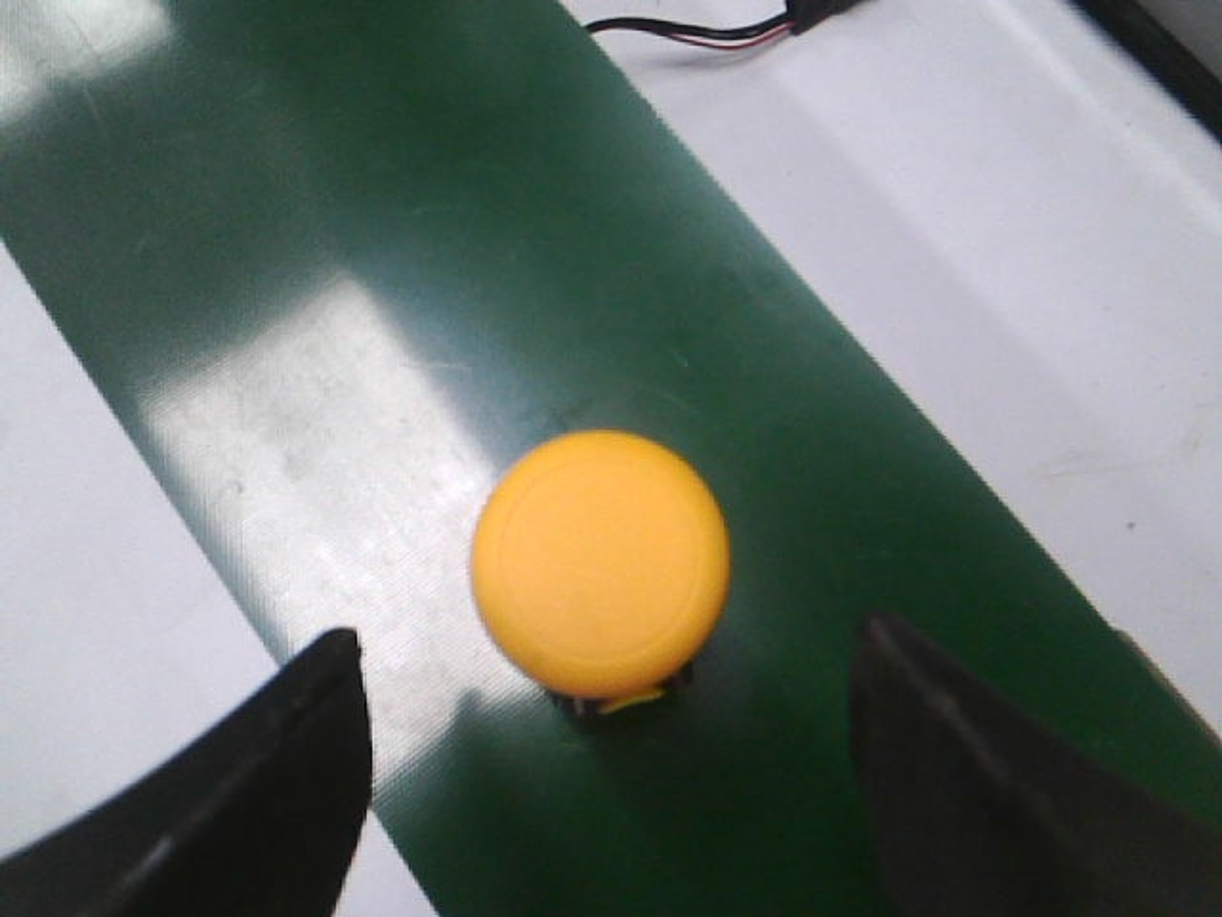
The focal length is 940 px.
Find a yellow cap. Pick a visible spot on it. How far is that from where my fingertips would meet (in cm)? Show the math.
Where the fingertips would meet: at (628, 694), depth: about 11.7 cm
Yellow cap: at (600, 558), depth: about 14.3 cm
Forward = object depth - fingertip depth = 14.3 - 11.7 = 2.6 cm
Right of the fingertips: about -0.4 cm
Down from the fingertips: about -1.3 cm
Straight-line distance = sqrt(forward^2 + right^2 + down^2) = sqrt(2.6^2 + (-0.4)^2 + (-1.3)^2) = 2.9 cm
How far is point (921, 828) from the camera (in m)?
0.09
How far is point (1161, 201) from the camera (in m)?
0.31
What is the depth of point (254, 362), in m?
0.22
